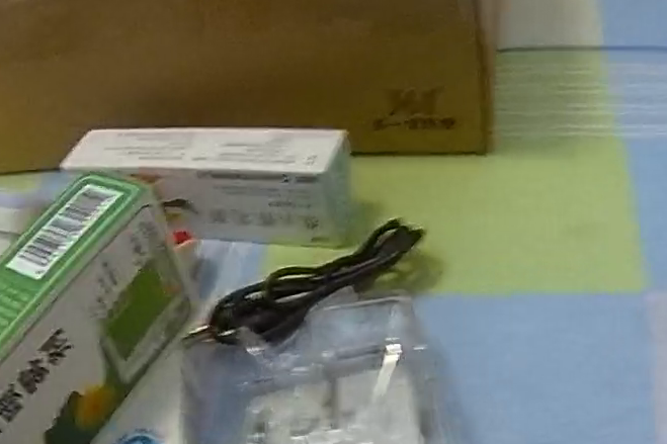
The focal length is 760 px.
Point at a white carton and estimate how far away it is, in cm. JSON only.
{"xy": [281, 187], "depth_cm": 28.0}
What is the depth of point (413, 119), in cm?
31.1
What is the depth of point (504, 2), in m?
0.411
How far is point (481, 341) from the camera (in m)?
0.259
